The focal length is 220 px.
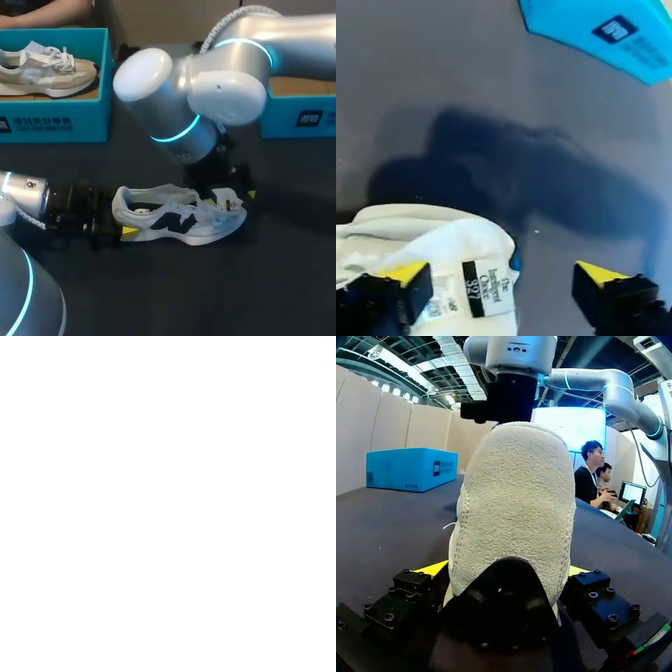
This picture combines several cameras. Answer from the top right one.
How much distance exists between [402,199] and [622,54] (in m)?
0.379

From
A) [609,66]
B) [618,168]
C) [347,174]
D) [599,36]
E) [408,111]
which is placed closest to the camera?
[347,174]

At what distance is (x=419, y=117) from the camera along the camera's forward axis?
17.1cm

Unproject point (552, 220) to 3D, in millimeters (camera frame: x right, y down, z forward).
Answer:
(51, 55, 223)

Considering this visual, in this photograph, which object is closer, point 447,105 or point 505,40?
point 447,105

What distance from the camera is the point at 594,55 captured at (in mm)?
302

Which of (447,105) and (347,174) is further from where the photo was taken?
(447,105)

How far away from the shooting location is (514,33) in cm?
23.3

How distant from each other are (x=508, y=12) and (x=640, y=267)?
1.529 feet

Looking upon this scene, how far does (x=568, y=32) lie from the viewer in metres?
0.246

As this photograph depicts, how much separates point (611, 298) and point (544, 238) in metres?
0.152

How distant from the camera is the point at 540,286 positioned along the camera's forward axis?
0.207 meters

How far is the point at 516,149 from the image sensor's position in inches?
8.37

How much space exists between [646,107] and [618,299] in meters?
0.454

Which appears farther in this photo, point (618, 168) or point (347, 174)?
point (618, 168)

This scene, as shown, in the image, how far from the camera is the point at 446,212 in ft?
0.507

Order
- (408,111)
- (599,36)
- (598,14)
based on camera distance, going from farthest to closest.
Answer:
(599,36) > (598,14) > (408,111)

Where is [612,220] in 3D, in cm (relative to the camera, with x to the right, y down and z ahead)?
(15.6, 7.2, 27.6)

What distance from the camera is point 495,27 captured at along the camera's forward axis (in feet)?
0.723

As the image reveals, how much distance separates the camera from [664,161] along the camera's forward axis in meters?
0.403

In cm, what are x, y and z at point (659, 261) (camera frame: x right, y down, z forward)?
(34.8, 19.9, 36.0)

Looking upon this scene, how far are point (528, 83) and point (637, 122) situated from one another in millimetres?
252

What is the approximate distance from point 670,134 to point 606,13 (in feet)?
1.368
